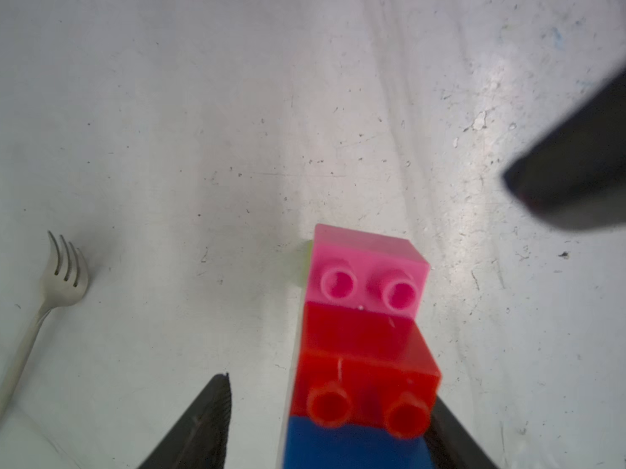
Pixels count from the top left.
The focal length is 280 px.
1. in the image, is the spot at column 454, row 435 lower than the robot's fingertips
Yep.
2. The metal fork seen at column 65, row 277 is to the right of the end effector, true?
Nope.
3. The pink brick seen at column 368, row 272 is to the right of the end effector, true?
Yep.
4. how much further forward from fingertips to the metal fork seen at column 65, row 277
Roughly 76 millimeters ahead of the tips.
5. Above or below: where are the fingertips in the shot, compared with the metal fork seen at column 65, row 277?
In the shot, the fingertips are below the metal fork seen at column 65, row 277.
